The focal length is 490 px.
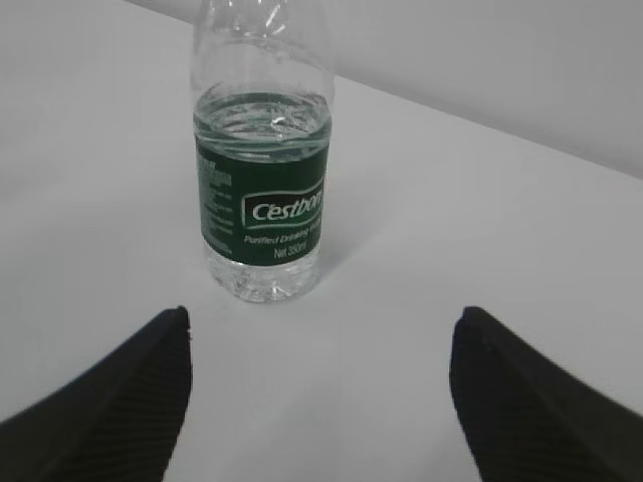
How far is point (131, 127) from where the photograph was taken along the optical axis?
1.277 ft

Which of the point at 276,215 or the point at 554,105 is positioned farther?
the point at 554,105

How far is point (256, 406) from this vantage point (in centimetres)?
19.6

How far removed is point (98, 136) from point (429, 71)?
294 millimetres

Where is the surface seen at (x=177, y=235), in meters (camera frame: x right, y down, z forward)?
(-0.084, 0.007, 0.281)

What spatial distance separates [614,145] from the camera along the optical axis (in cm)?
39.3

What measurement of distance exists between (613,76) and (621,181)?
80 millimetres

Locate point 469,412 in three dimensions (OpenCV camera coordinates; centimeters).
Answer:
(3.0, 3.9, 10.2)

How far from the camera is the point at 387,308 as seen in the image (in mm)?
244

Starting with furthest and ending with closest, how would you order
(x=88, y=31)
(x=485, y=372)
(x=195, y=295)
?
(x=88, y=31) > (x=195, y=295) > (x=485, y=372)

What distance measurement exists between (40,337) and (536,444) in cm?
21.1

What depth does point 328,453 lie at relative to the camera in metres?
0.18

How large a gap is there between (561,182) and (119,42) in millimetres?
474

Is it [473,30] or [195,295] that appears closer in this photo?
[195,295]

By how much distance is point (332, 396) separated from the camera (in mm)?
202

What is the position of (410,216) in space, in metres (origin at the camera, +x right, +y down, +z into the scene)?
(0.055, -0.004, 0.311)

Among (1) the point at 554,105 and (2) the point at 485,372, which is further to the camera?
(1) the point at 554,105

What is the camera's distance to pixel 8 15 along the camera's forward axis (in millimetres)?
616

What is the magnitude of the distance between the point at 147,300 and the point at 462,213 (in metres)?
0.20

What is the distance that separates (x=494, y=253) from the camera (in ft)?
0.94

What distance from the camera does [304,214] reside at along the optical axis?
0.22 meters

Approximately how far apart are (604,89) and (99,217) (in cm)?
37.0

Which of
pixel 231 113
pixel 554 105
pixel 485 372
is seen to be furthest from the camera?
pixel 554 105
